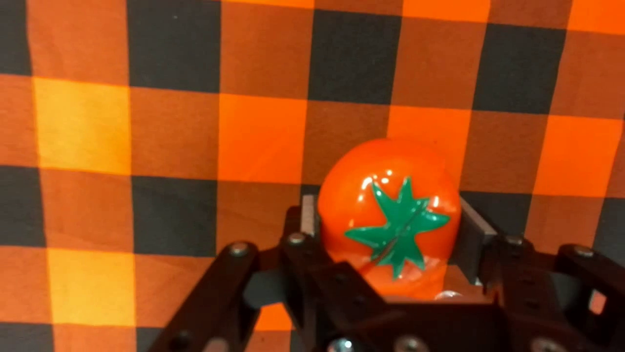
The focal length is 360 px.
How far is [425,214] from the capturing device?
137 millimetres

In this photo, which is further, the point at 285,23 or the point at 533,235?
the point at 533,235

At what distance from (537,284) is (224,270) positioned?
86 millimetres

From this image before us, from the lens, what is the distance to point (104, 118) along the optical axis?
0.169m

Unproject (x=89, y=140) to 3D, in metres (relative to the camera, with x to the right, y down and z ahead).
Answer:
(-0.106, -0.017, 0.170)

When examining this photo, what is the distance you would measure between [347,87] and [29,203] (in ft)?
0.534

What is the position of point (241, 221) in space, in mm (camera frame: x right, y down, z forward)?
(-36, 23, 182)

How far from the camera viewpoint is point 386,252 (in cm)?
13.8

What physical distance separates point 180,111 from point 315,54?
2.68 inches

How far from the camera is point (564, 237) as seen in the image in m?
0.193

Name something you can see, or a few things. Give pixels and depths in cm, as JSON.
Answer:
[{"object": "plastic tomato", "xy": [381, 165], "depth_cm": 13.8}]

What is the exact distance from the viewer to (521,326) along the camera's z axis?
78mm

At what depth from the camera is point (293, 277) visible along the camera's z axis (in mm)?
114

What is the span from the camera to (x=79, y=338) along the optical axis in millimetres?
189

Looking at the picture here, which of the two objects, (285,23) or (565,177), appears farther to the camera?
(565,177)

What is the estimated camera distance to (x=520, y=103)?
0.178 meters
